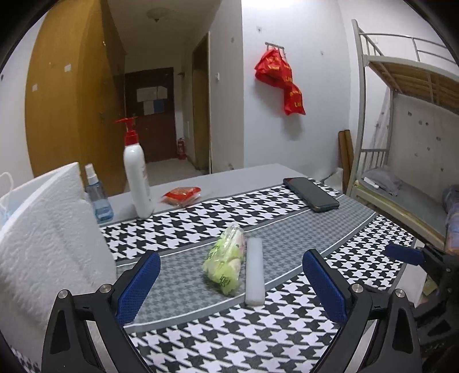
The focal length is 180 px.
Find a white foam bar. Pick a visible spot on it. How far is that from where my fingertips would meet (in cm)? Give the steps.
Where the fingertips would meet: pixel (230, 245), depth ≈ 13.1 cm
White foam bar: pixel (255, 272), depth ≈ 20.5 cm
Forward = object depth - fingertip depth = 20.5 - 13.1 = 7.4 cm
Right of the fingertips ≈ 3.0 cm
Down from the fingertips ≈ 5.5 cm
Total distance = √(forward² + right² + down²) = √(7.4² + 3.0² + 5.5²) = 9.7 cm
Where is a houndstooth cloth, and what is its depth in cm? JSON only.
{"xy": [200, 338], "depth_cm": 13.7}
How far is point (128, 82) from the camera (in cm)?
255.8
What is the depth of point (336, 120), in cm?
169.7
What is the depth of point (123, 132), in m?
2.65
